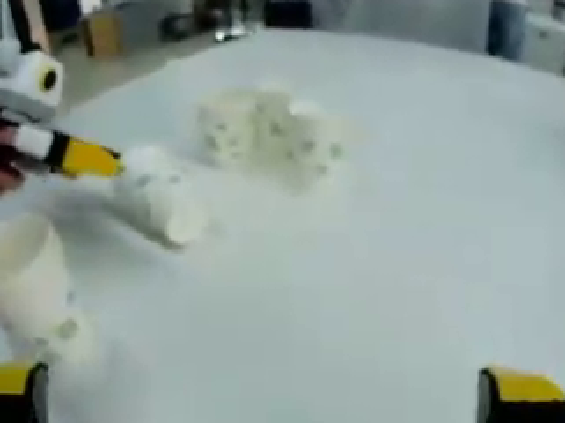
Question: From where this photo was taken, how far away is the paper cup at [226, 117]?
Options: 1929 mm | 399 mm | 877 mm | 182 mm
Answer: 399 mm

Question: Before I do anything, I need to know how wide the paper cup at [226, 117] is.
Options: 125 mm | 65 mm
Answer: 65 mm

